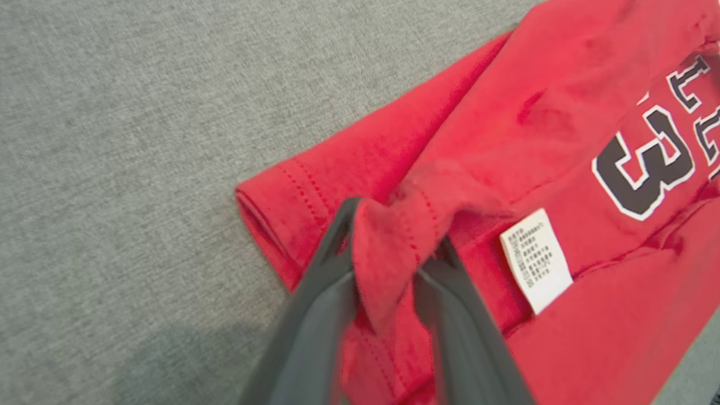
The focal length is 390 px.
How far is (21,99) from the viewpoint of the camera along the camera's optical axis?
0.345ft

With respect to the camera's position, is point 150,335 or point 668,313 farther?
point 668,313

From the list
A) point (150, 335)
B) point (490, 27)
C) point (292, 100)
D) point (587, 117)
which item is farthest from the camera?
point (490, 27)

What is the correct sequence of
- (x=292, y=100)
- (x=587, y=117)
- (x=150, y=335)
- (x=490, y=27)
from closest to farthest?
(x=150, y=335) < (x=292, y=100) < (x=587, y=117) < (x=490, y=27)

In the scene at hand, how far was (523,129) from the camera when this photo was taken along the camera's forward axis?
5.79 inches

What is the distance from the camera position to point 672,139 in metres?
0.192

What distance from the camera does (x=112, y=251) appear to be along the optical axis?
10.3cm

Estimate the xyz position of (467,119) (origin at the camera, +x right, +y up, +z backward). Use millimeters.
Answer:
(39, 30, -138)

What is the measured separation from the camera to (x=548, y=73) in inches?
6.31

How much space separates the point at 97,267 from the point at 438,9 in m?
0.162

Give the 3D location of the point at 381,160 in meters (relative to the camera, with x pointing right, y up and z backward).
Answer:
(0.007, 0.014, -0.128)

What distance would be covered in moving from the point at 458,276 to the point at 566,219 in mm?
102

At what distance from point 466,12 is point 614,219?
114mm

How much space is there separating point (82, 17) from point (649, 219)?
0.236 m

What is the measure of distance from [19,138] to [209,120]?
0.050m

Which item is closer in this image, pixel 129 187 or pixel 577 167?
pixel 129 187

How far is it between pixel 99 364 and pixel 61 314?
1.6 centimetres

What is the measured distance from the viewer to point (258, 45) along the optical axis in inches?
5.25

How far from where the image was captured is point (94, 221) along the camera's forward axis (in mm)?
103

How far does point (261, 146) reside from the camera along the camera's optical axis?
12.3 cm

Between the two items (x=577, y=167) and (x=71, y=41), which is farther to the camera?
(x=577, y=167)

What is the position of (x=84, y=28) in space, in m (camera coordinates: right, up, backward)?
(-0.086, 0.054, -0.116)

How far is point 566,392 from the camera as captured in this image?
4.86 inches
